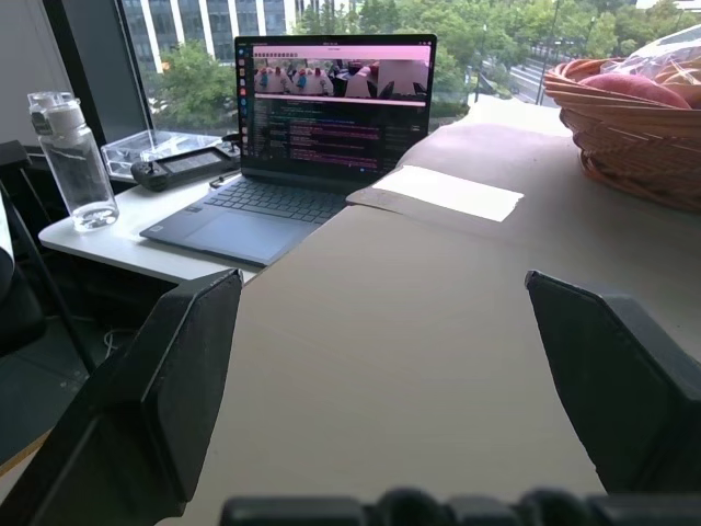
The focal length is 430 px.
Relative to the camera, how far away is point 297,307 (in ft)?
0.796

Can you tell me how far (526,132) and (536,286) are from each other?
1.563 feet

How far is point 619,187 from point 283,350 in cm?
30.1

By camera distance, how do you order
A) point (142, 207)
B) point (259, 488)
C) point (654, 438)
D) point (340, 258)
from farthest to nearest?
1. point (142, 207)
2. point (340, 258)
3. point (259, 488)
4. point (654, 438)

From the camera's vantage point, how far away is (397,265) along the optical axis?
28.0cm

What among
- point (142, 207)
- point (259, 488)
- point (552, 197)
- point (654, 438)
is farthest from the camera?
point (142, 207)

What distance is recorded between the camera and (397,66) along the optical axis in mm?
662

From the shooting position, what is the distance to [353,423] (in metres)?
0.177

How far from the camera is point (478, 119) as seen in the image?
55.5 cm

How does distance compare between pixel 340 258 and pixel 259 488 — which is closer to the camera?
pixel 259 488

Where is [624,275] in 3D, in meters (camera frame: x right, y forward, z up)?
(0.167, 0.259, -0.005)

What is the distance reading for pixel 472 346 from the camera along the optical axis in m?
0.215

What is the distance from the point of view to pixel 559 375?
0.090 meters

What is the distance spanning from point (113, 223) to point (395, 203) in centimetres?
67.6

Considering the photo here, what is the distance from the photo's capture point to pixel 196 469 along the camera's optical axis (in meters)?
0.075

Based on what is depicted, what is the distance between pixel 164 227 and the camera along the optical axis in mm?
709

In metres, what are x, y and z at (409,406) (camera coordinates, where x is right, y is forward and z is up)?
(0.025, 0.185, -0.060)

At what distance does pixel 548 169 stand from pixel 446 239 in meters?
0.179

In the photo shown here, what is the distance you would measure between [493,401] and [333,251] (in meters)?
0.148

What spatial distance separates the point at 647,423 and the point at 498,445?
0.371ft

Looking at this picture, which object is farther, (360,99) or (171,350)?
(360,99)

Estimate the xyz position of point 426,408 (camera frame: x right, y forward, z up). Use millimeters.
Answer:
(32, 184, -60)

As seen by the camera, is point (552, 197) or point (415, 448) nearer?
point (415, 448)
